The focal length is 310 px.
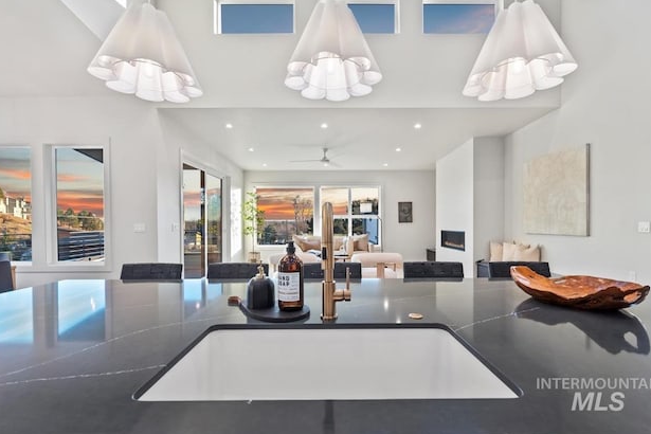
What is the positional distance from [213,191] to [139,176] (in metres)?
2.39

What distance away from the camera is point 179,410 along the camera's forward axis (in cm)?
55

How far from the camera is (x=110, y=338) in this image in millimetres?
907

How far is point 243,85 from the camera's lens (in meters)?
3.76

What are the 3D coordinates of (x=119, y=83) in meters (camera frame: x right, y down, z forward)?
(-1.17, -0.76, 1.78)

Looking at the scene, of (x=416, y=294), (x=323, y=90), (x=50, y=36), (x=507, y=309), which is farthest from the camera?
(x=50, y=36)

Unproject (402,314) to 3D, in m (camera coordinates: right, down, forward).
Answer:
(0.28, 0.35, 1.11)

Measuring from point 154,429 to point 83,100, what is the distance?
4566mm

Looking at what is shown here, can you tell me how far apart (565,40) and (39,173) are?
6623mm

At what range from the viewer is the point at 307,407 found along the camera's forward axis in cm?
56

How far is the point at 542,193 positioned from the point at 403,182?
4355 mm

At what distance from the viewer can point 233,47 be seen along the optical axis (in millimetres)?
3773

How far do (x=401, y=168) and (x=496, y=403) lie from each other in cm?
788

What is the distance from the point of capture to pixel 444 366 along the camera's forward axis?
974 millimetres

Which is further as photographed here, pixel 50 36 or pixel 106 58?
pixel 50 36

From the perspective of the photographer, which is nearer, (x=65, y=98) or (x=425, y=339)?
(x=425, y=339)

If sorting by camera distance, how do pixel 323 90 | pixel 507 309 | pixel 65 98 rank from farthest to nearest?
pixel 65 98 → pixel 323 90 → pixel 507 309

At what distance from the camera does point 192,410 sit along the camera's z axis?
0.55 metres

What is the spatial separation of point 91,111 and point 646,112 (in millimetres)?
5813

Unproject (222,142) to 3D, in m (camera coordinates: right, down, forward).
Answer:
(-1.77, -1.29, 5.38)

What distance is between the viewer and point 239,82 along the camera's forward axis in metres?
3.76

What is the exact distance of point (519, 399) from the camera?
577mm
